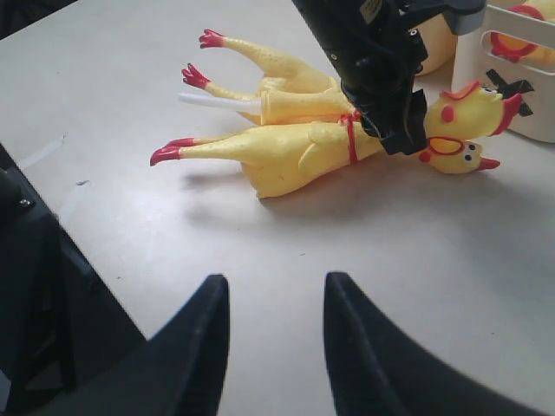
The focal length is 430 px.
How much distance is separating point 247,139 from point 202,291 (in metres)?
0.334

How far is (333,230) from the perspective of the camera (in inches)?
17.52

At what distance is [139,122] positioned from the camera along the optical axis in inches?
23.66

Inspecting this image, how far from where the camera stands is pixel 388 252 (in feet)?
1.377

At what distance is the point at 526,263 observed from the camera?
392mm

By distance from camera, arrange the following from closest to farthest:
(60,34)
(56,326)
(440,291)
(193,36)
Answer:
1. (440,291)
2. (56,326)
3. (193,36)
4. (60,34)

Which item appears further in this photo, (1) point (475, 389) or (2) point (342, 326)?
(2) point (342, 326)

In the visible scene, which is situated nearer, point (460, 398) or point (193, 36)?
point (460, 398)

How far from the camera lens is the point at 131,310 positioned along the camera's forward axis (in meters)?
0.424

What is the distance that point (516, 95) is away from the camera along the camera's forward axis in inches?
15.80

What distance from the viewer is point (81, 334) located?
0.548 metres

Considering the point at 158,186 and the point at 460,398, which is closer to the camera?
the point at 460,398

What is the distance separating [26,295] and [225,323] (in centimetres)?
46.2

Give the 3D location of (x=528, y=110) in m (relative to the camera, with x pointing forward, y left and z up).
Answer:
(0.451, -0.263, 0.083)

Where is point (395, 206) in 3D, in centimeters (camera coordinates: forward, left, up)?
(45.2, -12.6, -1.8)

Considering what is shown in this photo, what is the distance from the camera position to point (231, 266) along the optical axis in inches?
17.20

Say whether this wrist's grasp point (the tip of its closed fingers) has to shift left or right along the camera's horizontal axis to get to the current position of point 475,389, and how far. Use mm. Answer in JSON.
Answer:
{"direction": "right", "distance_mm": 31}

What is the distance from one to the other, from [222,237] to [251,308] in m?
0.089

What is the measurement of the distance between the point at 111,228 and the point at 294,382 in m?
0.270

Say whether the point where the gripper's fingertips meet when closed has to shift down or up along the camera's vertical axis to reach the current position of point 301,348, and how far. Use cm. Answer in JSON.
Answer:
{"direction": "down", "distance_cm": 10.8}

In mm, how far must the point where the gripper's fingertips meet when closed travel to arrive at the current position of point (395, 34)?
248

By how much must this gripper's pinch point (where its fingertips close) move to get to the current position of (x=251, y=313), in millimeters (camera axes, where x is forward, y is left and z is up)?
(283, 22, -85)

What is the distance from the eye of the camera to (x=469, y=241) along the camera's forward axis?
0.414 meters

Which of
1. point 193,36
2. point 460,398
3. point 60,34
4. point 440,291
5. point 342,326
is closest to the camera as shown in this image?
point 460,398

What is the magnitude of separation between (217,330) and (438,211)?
0.387 meters

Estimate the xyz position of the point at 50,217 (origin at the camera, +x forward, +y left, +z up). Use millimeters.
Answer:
(508, 266, -33)

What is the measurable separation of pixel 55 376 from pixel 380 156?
1.634 ft
